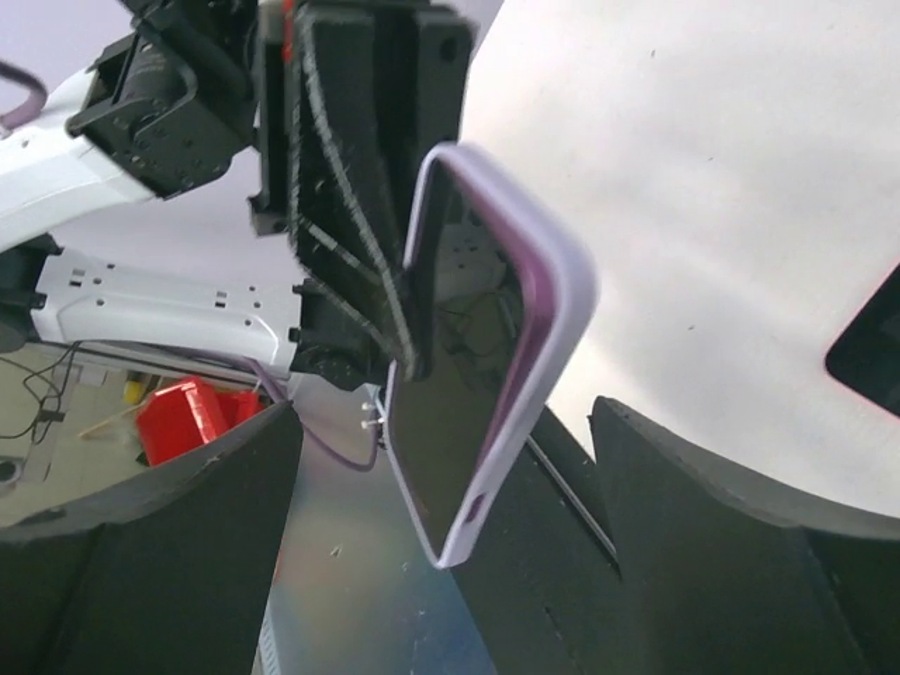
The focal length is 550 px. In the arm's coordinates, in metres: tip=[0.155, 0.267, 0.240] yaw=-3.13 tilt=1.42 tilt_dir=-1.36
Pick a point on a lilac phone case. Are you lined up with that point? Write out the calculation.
Lilac phone case: at (556, 301)
Going straight down, the gripper lands at: (484, 419)
Gap right in the image: about 0.043 m
Gap up in the image: about 0.013 m
Image right, in the arm's axes = (cos(yaw), sin(yaw)) = (cos(-3.13), sin(-3.13)) = (-1.000, -0.012)
Image up, in the arm's axes = (-sin(yaw), cos(yaw)) = (0.012, -1.000)
Move = gap right * image right + gap up * image up = 0.043 * (-1.000, -0.012) + 0.013 * (0.012, -1.000) = (-0.043, -0.014) m
Target = tip + move = (0.155, 0.267) + (-0.043, -0.014) = (0.112, 0.253) m
Length of the move = sqrt((-0.043)^2 + (-0.014)^2) = 0.045 m
Lined up (within 0.02 m)? 0.045 >= 0.02, so no
